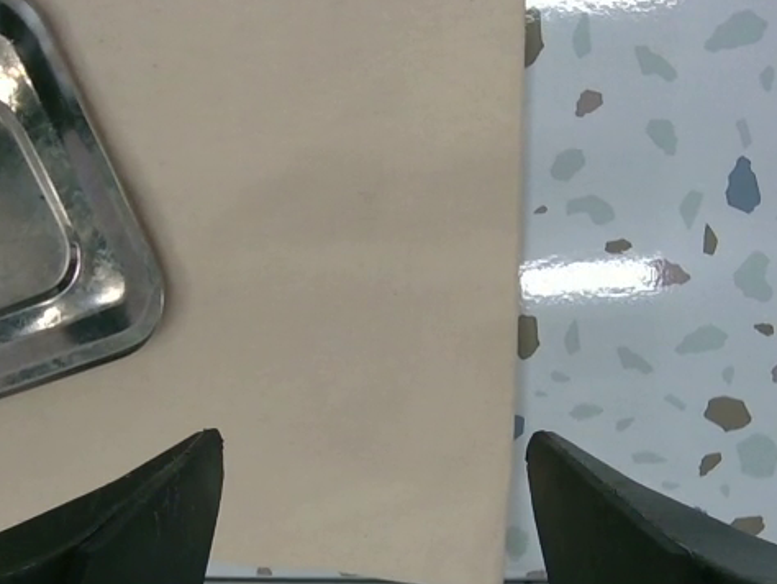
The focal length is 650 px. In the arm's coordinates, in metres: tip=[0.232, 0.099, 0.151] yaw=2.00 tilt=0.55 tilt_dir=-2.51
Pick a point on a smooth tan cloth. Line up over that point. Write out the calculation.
Smooth tan cloth: at (307, 122)
Going straight down, the gripper lands at: (416, 303)
Error right in the picture ~ -0.044 m
Error up in the picture ~ 0.074 m
Picture right, in the arm's axes = (cos(yaw), sin(yaw)) = (cos(2.00), sin(2.00)) = (-0.416, 0.909)
Picture up, in the arm's axes = (-sin(yaw), cos(yaw)) = (-0.909, -0.416)
Move = error right * picture right + error up * picture up = -0.044 * (-0.416, 0.909) + 0.074 * (-0.909, -0.416) = (-0.049, -0.071) m
Target = tip + move = (0.232, 0.099) + (-0.049, -0.071) = (0.183, 0.028) m
Distance to move = sqrt((-0.049)**2 + (-0.071)**2) = 0.086 m
Lined up to begin with (within 0.02 m)? 0.086 >= 0.02, so no
